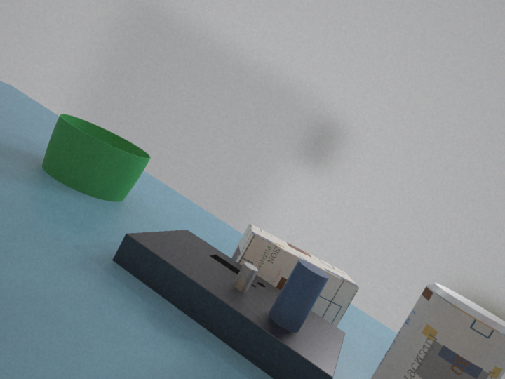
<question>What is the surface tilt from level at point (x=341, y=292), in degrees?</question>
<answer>90</answer>
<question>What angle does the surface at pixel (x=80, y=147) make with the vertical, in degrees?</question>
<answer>3</answer>
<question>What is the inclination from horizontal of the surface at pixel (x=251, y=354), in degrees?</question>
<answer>90</answer>
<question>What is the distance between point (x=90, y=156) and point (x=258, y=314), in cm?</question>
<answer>28.0</answer>
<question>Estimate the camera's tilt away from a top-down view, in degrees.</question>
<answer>85</answer>
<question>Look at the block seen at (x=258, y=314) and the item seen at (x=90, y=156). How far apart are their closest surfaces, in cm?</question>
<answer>11.3</answer>
